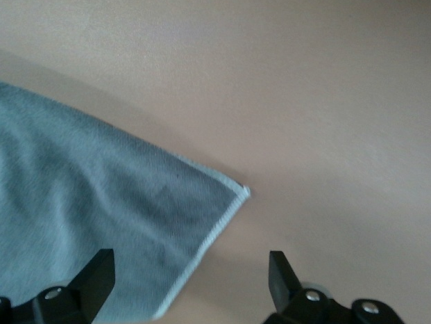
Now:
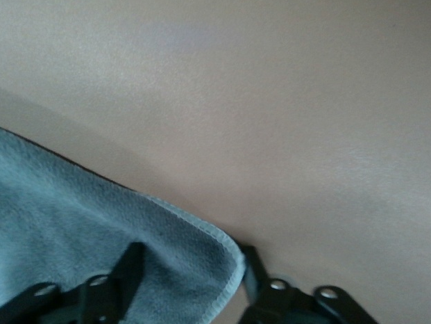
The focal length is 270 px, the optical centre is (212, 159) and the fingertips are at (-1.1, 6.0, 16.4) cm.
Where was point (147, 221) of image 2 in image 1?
[168, 167]
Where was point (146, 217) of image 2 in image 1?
[167, 164]
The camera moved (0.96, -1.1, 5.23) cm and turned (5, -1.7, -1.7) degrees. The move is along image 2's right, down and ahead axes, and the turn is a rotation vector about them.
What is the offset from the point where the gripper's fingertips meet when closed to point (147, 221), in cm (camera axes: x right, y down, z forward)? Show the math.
Match in image 1: (168, 167)
Lens distortion: small
Without the rotation = (168, 167) rotated by (-5, 1.7, 1.7) degrees = (175, 189)
Disparity in y = 189 − 221 = -32 px
Pixels from centre = 189 − 159 = 30 px
Depth = (focal length × move down − pixels from centre × move ahead) ÷ disparity = (270 × (-1.1) − 30 × 5.23) ÷ (-32) = (-297 − 156.9) ÷ (-32) = -453.9 ÷ (-32) = 14.2 cm
Right of the camera = (x − centre x) × depth ÷ focal length = (147 − 212) × 14.2 ÷ 270 = -3.4 cm
Down from the camera = (y − centre y) × depth ÷ focal length = (221 − 159) × 14.2 ÷ 270 = 3.3 cm
Offset = (right, down, depth) − fingertips = (-3.4, 3.3, 14.2) − (-1.1, 6.0, 16.4) = (-2.3, -2.7, -2.2) cm
Between the fingers? no
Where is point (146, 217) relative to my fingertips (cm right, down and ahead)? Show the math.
Match in image 1: (167, 164)
Lens distortion: small
Without the rotation = (167, 164) rotated by (-5, 1.7, 1.7) degrees = (175, 186)
Disparity in y = 186 − 217 = -31 px
Pixels from centre = 186 − 159 = 27 px
Depth = (focal length × move down − pixels from centre × move ahead) ÷ disparity = (270 × (-1.1) − 27 × 5.23) ÷ (-31) = (-297 − 141.21) ÷ (-31) = -438.21 ÷ (-31) = 14.1 cm
Right of the camera = (x − centre x) × depth ÷ focal length = (146 − 212) × 14.1 ÷ 270 = -3.4 cm
Down from the camera = (y − centre y) × depth ÷ focal length = (217 − 159) × 14.1 ÷ 270 = 3.0 cm
Offset = (right, down, depth) − fingertips = (-3.4, 3.0, 14.1) − (-1.1, 6.0, 16.4) = (-2.3, -3.0, -2.3) cm
Between the fingers? no
